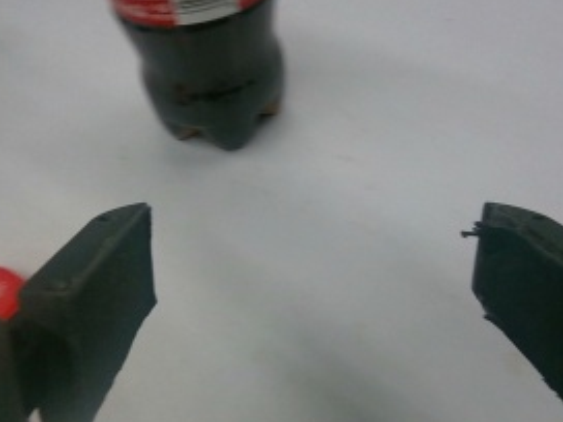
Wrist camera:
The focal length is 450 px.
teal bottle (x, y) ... Not in the image.
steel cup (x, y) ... Steel cup not found.
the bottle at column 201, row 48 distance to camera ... 156 mm.
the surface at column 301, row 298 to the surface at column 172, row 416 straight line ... 55 mm.
